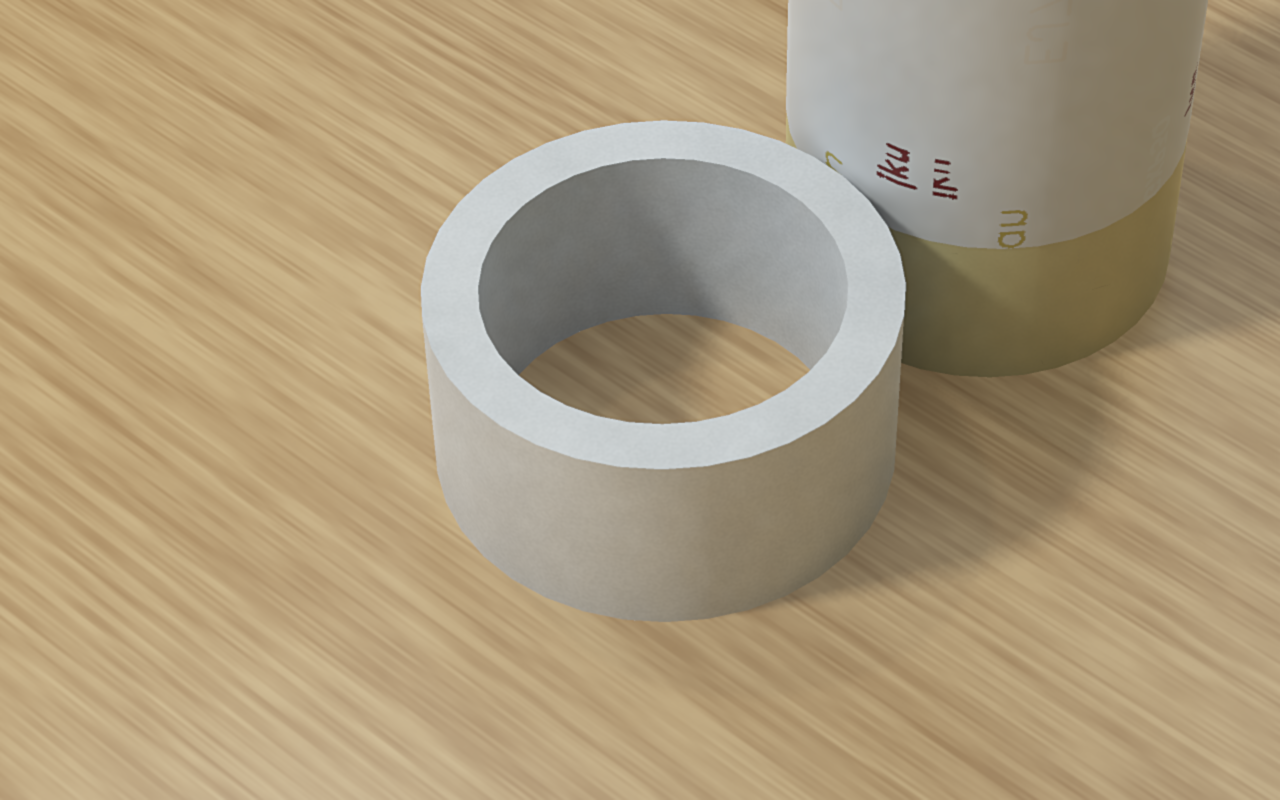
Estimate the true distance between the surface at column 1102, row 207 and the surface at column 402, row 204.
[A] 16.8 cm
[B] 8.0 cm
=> A
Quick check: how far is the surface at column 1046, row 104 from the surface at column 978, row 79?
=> 1.6 cm
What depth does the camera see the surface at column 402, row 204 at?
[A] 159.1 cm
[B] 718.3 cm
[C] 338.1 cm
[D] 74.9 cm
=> D
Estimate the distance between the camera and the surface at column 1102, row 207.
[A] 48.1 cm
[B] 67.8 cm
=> B
